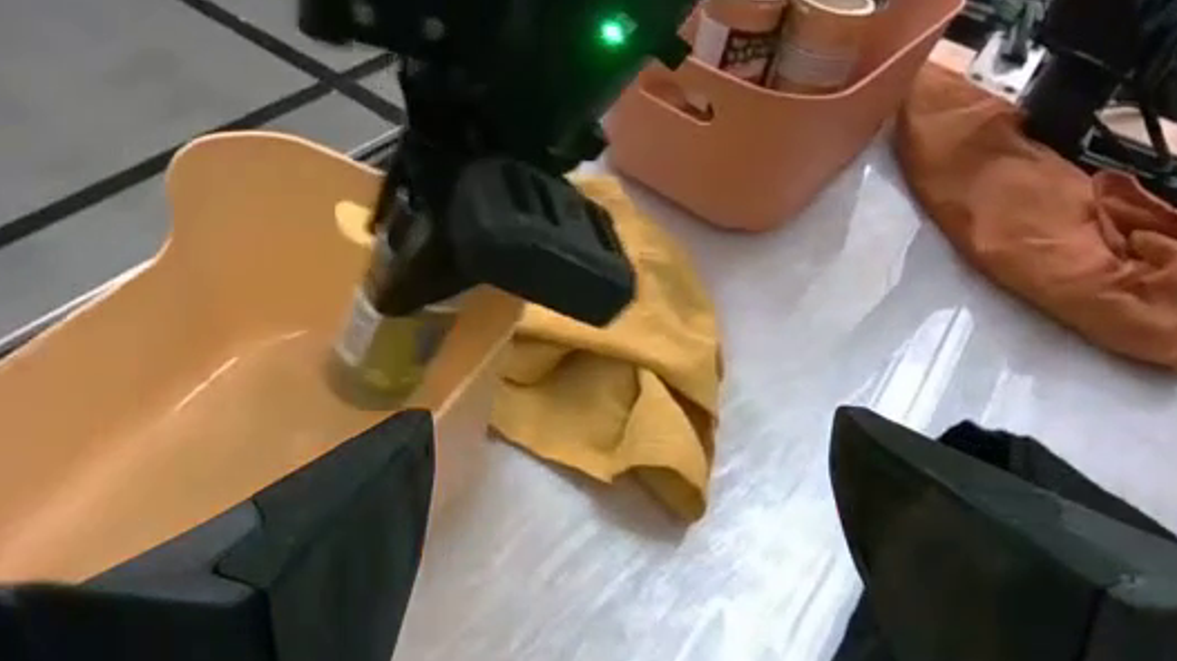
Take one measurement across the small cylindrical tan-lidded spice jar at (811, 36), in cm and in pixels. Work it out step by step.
True size ≈ 5.5 cm
Edge pixels: (784, 29), (858, 48)
Size in pixels = √((858 − 784)² + (48 − 29)²) = 76 px
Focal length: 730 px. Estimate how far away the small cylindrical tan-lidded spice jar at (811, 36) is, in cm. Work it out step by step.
Distance = focal length × true size ÷ size in pixels = 730 × 5.5 ÷ 76 = 52.8 cm
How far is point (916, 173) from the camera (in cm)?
57.0
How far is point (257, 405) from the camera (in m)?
0.372
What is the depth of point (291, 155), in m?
0.330
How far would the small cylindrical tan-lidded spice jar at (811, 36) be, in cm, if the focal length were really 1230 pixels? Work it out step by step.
Distance = focal length × true size ÷ size in pixels = 1230 × 5.5 ÷ 76 = 89.0 cm
